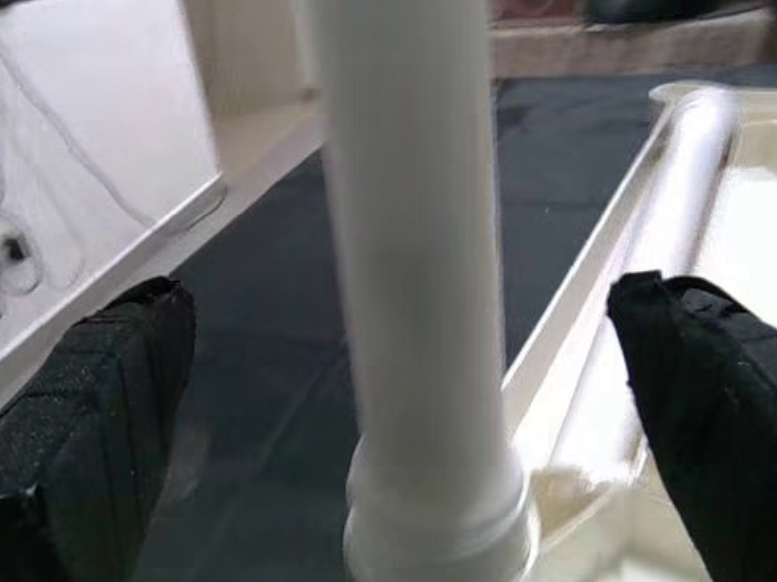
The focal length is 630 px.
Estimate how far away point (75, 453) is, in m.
0.06
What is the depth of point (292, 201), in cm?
48.5
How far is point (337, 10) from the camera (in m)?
0.11
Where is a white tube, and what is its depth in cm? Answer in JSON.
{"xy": [438, 532], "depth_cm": 15.1}
